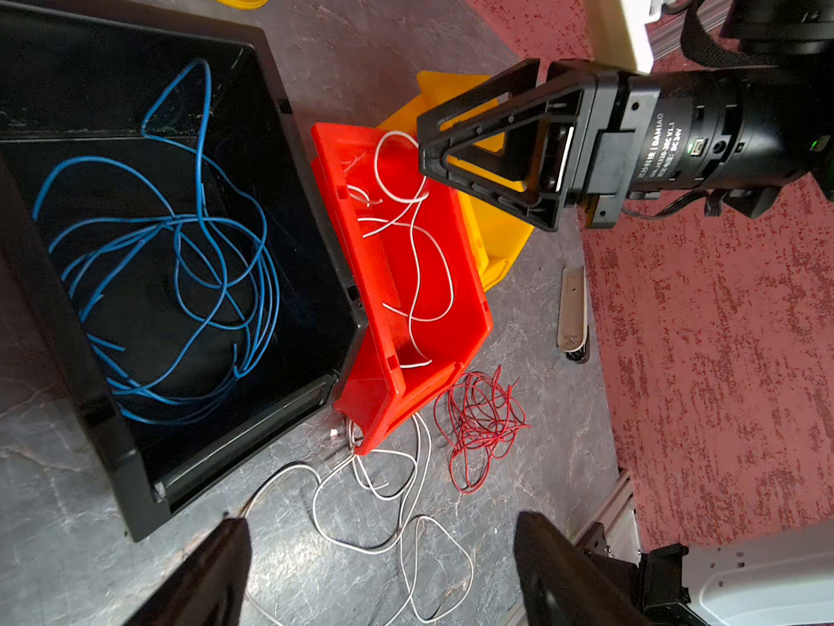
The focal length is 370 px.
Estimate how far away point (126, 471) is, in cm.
11.6
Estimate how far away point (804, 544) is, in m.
0.305
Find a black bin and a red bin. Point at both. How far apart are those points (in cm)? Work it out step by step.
Black bin: at (40, 83), depth ≈ 14.0 cm
Red bin: at (388, 389), depth ≈ 20.4 cm
Difference in the image plane ≈ 18.0 cm
Depth difference = 20.4 - 14.0 = 6.4 cm
Distance = √(difference in the image plane² + depth difference²) = √(18.0² + 6.4²) = 19.1 cm
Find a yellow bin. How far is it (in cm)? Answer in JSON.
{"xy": [504, 246], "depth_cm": 38.9}
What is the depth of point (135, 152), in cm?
19.4
